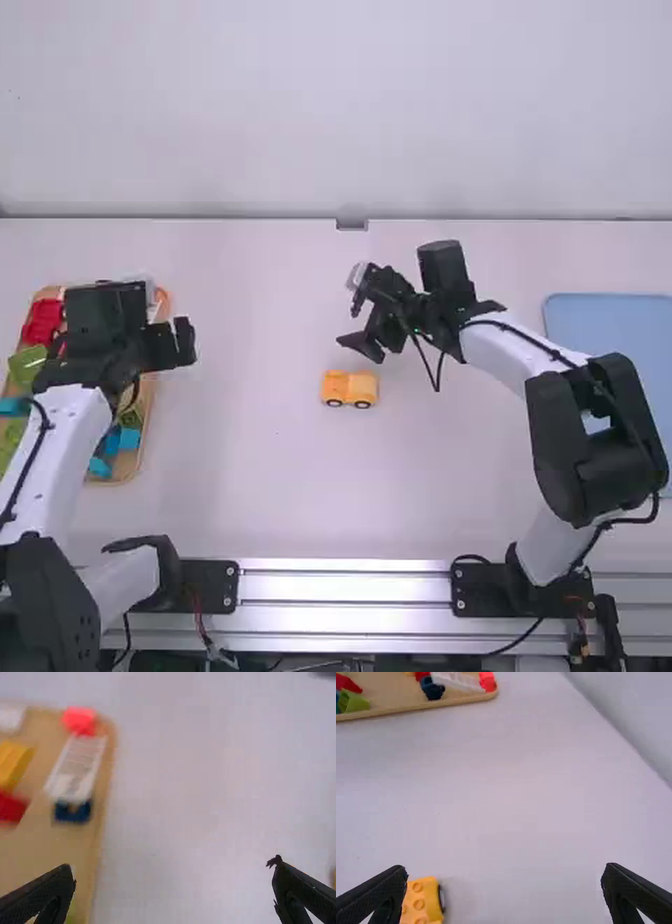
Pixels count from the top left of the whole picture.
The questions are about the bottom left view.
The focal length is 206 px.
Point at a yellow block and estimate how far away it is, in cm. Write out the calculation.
Position in the image: (14, 765)
Edges: (17, 741), (17, 784)
Size in pixels = 784 − 741 = 43 px
Physical size ≈ 5.2 cm
Distance = focal length × physical size ÷ size in pixels = 206 × 5.2 ÷ 43 = 24.9 cm
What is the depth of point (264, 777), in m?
0.30
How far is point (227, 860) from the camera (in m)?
0.26
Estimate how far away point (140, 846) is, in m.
0.25
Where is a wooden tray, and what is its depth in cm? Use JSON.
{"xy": [98, 844], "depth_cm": 24.3}
